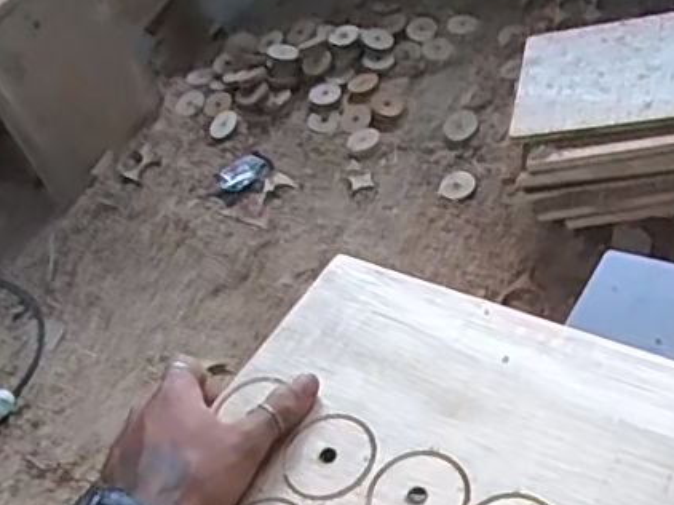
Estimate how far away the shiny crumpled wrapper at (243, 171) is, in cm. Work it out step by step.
Edges: (218, 191), (266, 160)
Actual span ≈ 9.2 cm
Apparent span = √((266 − 218)² + (191 − 160)²) = 57 px
Focal length ≈ 890 px
Distance = focal length × actual span ÷ apparent span = 890 × 9.2 ÷ 57 = 143.6 cm
